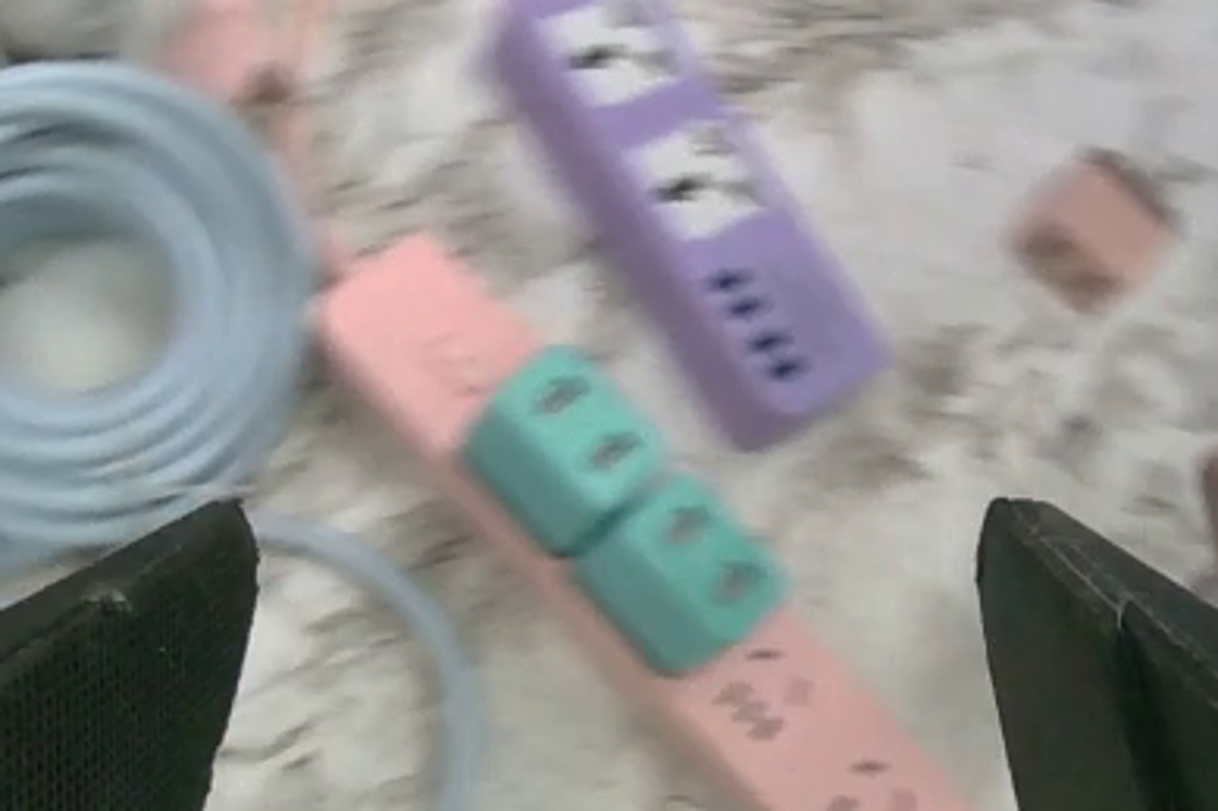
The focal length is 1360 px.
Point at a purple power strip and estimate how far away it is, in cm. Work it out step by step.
Pixel: (731, 267)
Opposite edges: (605, 242), (757, 144)
Apparent size = sqrt((757 - 605)**2 + (242 - 144)**2) = 181 px
Physical size ~ 5.7 cm
Depth = focal length * physical size / apparent size = 1360 * 5.7 / 181 = 42.8 cm
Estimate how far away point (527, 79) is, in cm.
42.2
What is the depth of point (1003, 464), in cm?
45.7
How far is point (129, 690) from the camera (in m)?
0.113
